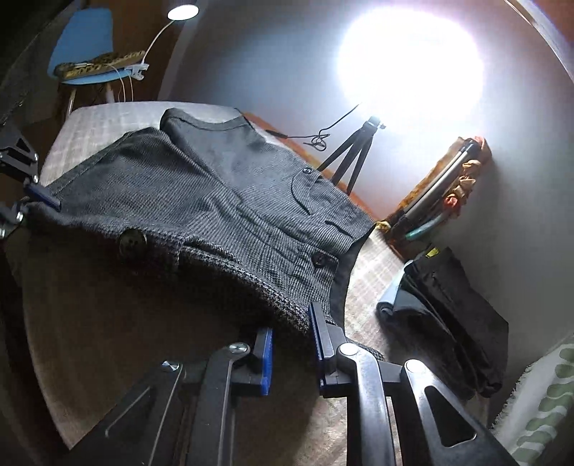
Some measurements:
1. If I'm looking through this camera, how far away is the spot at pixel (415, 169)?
It's roughly 39cm from the lens.
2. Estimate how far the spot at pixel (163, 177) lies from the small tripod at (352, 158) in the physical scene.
Somewhere around 35cm.
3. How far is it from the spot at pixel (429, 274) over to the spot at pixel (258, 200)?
Roughly 25cm.
